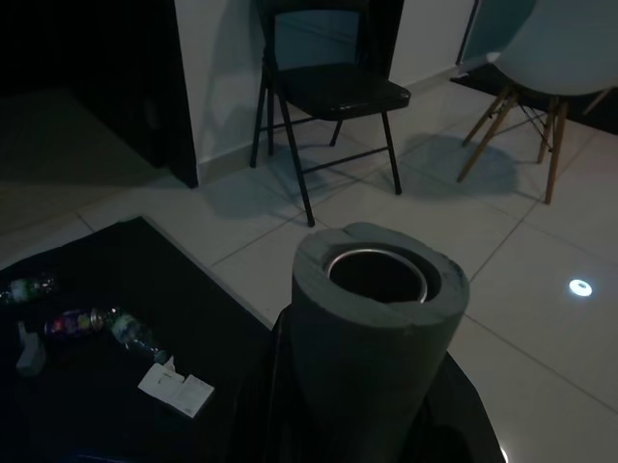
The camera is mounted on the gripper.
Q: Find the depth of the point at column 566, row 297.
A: Approximately 108.3 cm
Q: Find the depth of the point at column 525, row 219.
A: Approximately 136.0 cm
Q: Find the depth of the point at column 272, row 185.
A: Approximately 142.4 cm
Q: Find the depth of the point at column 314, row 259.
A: Approximately 6.9 cm
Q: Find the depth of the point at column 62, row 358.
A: Approximately 84.4 cm
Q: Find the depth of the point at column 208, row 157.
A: Approximately 135.9 cm
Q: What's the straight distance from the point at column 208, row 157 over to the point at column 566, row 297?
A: Approximately 118.4 cm
